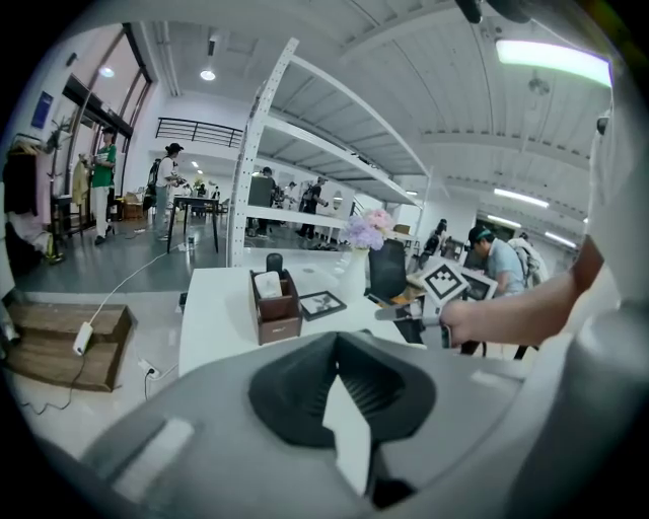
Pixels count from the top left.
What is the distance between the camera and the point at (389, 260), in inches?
45.1 inches.
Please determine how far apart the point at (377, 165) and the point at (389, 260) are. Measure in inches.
55.0 inches.
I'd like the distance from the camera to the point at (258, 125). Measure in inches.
19.8 inches.
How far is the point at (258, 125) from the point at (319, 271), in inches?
29.9 inches.
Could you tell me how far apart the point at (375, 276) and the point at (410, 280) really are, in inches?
21.6 inches.
